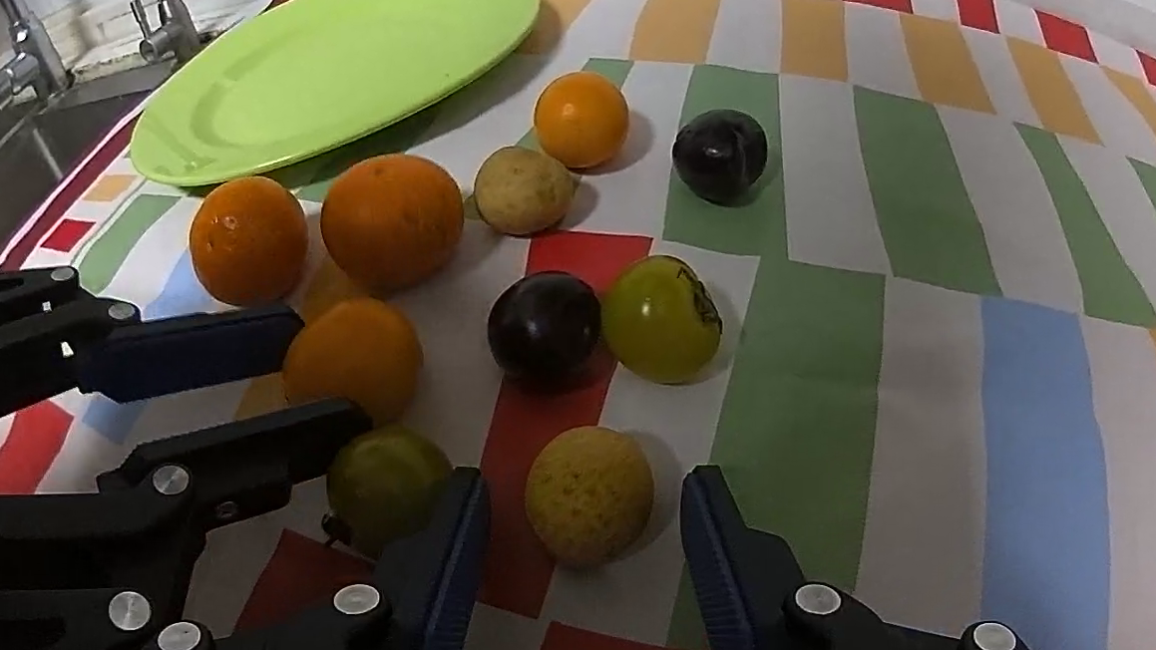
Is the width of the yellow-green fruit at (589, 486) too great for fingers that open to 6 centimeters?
nope

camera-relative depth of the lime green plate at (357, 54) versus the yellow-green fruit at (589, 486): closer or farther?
farther

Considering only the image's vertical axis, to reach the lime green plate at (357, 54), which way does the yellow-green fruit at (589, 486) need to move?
up

